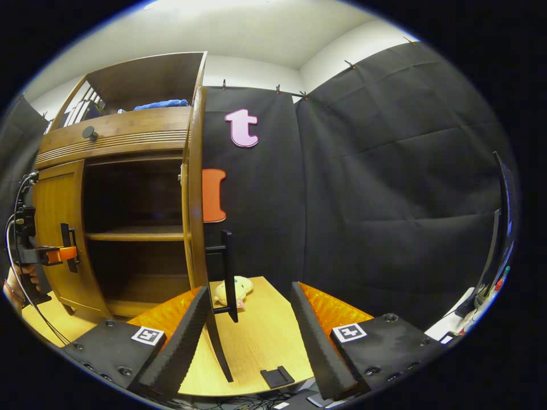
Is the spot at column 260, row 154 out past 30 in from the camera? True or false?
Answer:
true
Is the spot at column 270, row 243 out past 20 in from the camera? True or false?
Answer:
true
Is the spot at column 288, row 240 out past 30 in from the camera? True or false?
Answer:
true
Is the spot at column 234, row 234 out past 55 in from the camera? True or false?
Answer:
false
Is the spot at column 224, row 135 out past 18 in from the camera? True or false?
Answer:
true
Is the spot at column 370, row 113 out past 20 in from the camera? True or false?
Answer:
true
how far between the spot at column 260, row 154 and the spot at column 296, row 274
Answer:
31.7 in
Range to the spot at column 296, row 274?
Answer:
39.2 in
